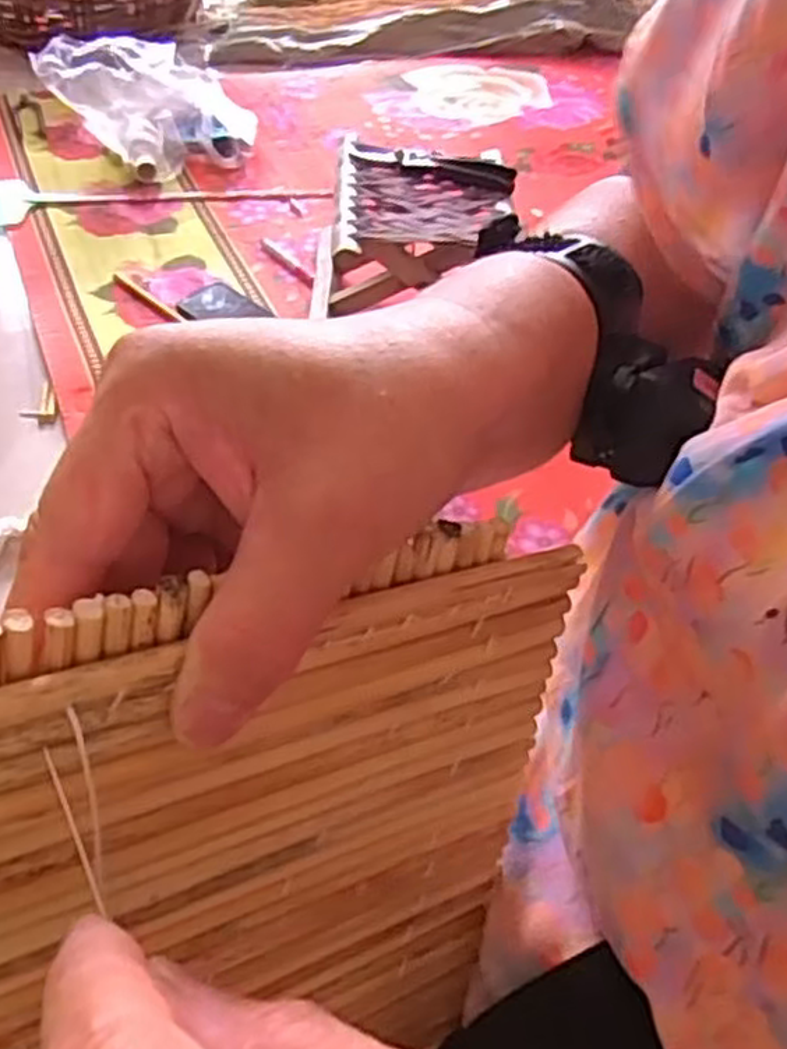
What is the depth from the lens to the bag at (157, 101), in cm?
138.2
